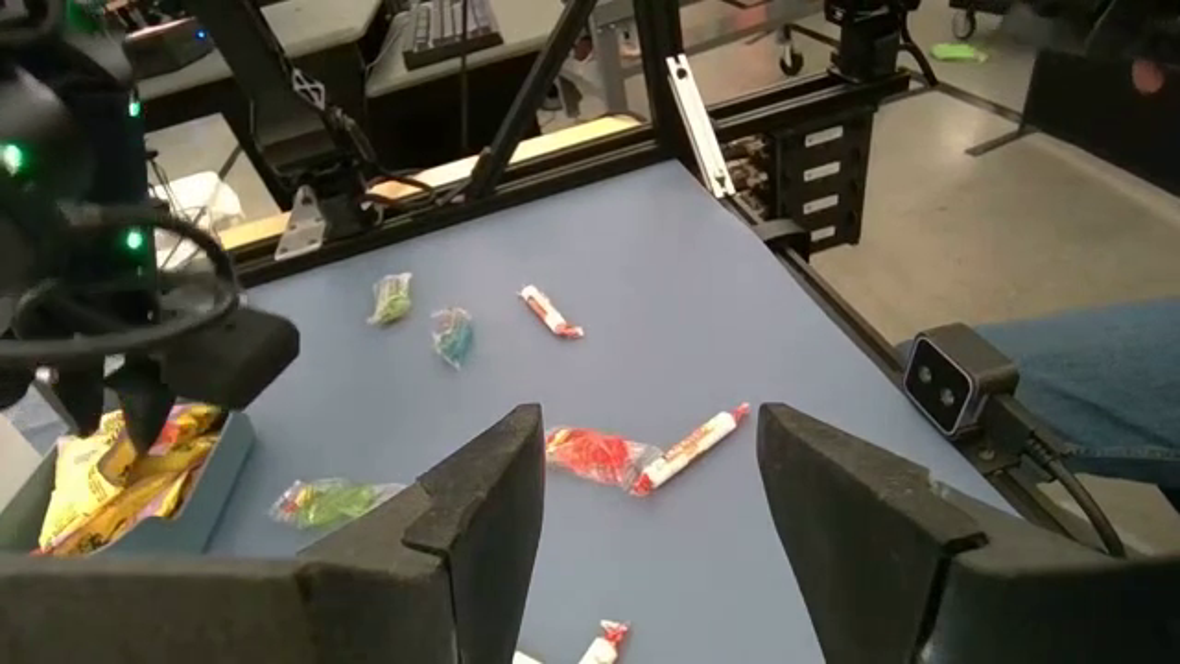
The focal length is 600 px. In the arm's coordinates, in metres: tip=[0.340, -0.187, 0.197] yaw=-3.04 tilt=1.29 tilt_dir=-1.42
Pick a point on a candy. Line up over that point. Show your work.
Candy: pixel (719, 426)
Where the gripper would land: below the image
Error right in the image ≈ 0.033 m
Error up in the image ≈ 0.174 m
Image right, in the arm's axes = (cos(yaw), sin(yaw)) = (cos(-3.04), sin(-3.04)) = (-0.995, -0.101)
Image up, in the arm's axes = (-sin(yaw), cos(yaw)) = (0.101, -0.995)
Move = error right · image right + error up · image up = 0.033 · (-0.995, -0.101) + 0.174 · (0.101, -0.995) = (-0.015, -0.176) m
New position = tip + move = (0.340, -0.187) + (-0.015, -0.176) = (0.325, -0.363) m
Length of the move = √((-0.015)² + (-0.176)²) = 0.177 m
Lined up before the move (within 0.02 m)? 0.177 ≥ 0.02, so no
